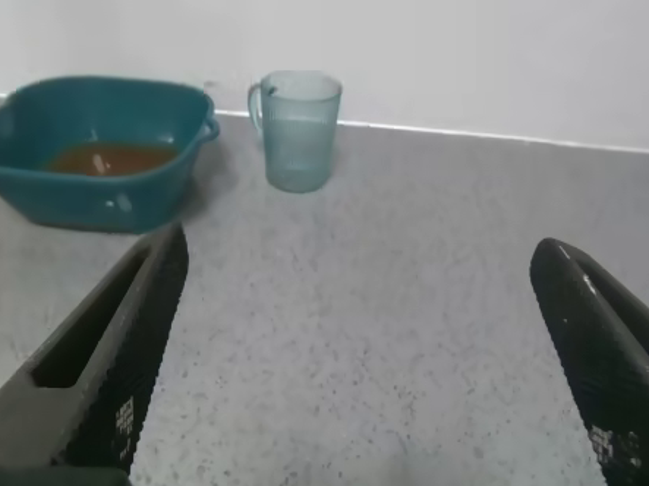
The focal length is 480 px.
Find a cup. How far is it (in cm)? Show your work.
Pixel: (293, 148)
Edges: (281, 189), (298, 73)
Span in pixels = √((298 − 281)² + (189 − 73)²) = 117 px
Physical span ≈ 13.1 cm
Depth = focal length × physical span / span in pixels = 480 × 13.1 / 117 = 53.7 cm
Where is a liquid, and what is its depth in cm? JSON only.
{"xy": [101, 160], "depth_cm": 54.6}
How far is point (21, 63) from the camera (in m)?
0.642
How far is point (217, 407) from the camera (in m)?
0.323
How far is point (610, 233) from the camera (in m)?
0.515
